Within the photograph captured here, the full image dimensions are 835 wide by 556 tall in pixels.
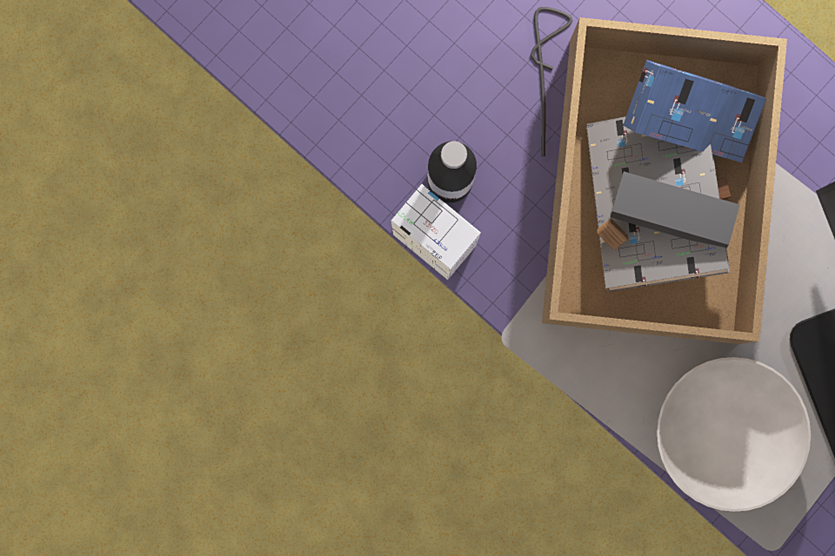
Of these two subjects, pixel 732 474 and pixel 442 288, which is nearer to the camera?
pixel 732 474

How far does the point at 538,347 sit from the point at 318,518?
0.924m

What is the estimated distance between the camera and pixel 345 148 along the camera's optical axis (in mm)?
2037

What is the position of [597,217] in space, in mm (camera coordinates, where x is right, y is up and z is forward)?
(236, 79, 2025)

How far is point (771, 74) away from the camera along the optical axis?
1.951m

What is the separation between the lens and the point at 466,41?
2047mm

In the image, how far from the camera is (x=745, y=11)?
80.66 inches

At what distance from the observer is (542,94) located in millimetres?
2037

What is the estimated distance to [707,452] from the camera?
2002 mm

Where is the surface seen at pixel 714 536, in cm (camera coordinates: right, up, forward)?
(54.0, -47.0, 279.9)

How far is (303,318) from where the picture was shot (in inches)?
111.36

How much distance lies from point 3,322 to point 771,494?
4.938 ft

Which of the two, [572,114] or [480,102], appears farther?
[480,102]

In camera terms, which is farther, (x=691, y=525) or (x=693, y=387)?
(x=691, y=525)

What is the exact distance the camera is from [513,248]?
6.650 ft

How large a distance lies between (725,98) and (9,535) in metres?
1.582

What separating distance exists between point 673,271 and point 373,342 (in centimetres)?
99.3
